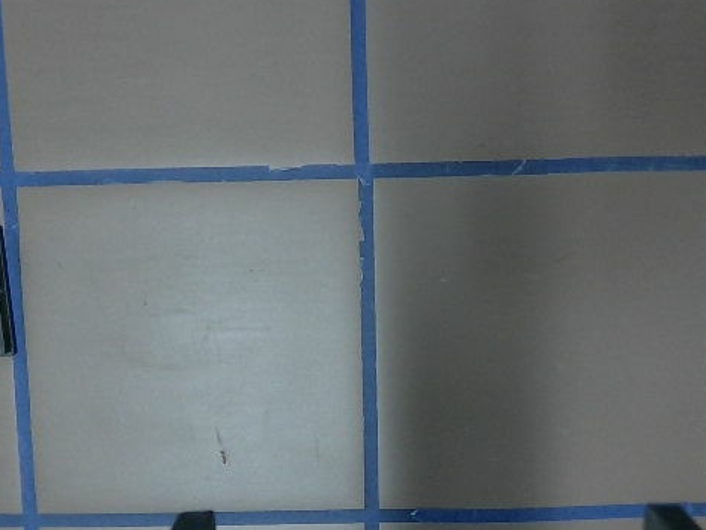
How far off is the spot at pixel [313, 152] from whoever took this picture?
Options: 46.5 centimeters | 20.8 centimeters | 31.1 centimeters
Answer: 46.5 centimeters
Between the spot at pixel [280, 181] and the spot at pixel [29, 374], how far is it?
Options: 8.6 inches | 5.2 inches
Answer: 8.6 inches
